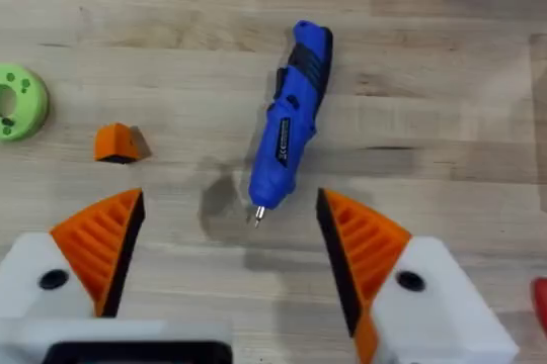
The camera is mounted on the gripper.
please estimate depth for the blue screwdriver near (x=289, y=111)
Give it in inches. Somewhere near 15.2 in.
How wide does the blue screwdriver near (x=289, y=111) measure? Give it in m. 0.053 m or so.
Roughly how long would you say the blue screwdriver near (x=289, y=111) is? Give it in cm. Around 20.1 cm, longest side.
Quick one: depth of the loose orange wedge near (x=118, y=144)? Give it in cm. Roughly 36.3 cm.
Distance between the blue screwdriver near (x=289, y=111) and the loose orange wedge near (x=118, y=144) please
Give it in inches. 7.0 in or so.
